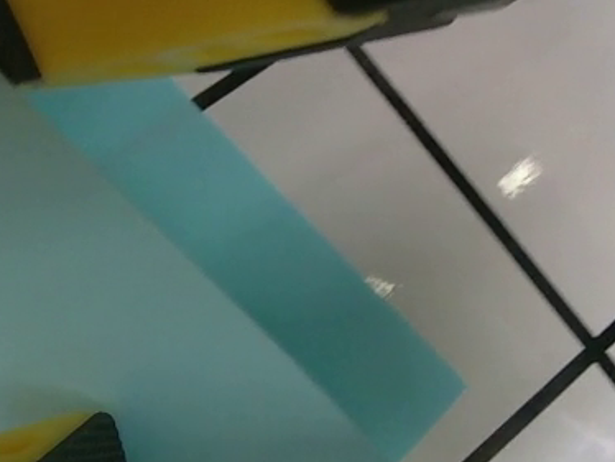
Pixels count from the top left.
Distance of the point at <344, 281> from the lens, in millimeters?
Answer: about 145 millimeters
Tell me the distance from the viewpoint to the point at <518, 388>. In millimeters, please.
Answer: about 143 millimeters
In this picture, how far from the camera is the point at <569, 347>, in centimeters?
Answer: about 14.5 centimeters
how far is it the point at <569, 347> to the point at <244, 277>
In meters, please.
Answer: about 0.076 meters
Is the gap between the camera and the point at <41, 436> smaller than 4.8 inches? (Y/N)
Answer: Y
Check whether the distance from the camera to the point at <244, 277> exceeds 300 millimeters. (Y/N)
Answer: N
